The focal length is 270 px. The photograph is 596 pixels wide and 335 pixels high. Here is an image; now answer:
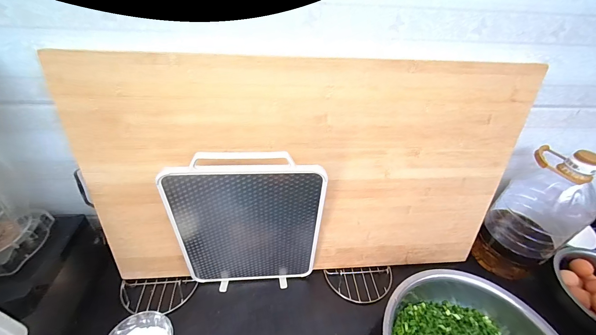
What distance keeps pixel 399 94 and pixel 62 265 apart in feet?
2.438

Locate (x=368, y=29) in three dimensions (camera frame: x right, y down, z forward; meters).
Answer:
(0.119, -0.232, 0.450)

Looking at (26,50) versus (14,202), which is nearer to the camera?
(26,50)

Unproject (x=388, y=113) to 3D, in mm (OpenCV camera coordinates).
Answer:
(169, -103, 503)

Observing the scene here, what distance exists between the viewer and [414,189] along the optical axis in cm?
59.9

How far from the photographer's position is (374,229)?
63.7 cm

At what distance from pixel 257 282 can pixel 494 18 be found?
725 millimetres

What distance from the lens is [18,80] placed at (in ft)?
1.491

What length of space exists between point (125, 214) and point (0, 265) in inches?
7.60

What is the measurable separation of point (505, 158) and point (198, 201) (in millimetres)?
639

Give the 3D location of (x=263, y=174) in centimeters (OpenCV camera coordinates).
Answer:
(-5.8, 1.1, 44.8)

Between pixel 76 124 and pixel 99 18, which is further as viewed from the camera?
pixel 76 124

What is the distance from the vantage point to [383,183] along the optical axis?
57.7 cm

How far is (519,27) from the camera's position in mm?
464

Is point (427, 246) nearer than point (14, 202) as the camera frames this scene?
No

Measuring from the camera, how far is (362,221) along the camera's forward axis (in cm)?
62.3

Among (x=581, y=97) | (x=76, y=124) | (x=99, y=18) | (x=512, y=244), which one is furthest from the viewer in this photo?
(x=512, y=244)

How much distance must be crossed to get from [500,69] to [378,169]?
0.280 metres

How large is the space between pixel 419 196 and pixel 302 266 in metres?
0.319

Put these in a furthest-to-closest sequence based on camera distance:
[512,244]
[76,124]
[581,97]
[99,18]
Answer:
[512,244] → [581,97] → [76,124] → [99,18]

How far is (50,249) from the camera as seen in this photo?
52.7cm

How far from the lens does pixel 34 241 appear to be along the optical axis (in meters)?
0.509

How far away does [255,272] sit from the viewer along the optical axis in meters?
0.650
